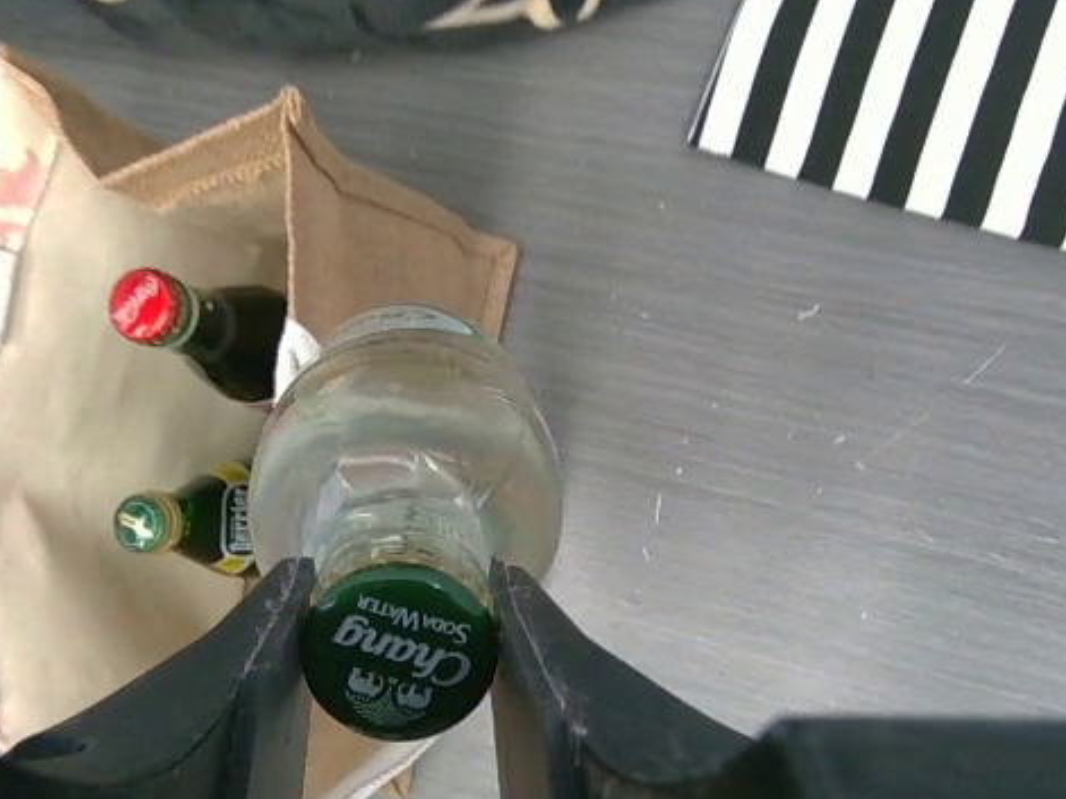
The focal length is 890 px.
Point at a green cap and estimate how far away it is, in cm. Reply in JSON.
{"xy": [397, 648], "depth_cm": 11.8}
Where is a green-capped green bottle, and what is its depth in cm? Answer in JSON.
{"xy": [195, 519], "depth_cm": 40.8}
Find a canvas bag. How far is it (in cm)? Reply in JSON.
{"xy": [35, 417], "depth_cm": 39.6}
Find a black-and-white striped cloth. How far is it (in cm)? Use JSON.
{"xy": [935, 66], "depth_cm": 46.7}
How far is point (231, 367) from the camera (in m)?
0.379
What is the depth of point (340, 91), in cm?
55.8
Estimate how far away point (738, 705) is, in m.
0.496
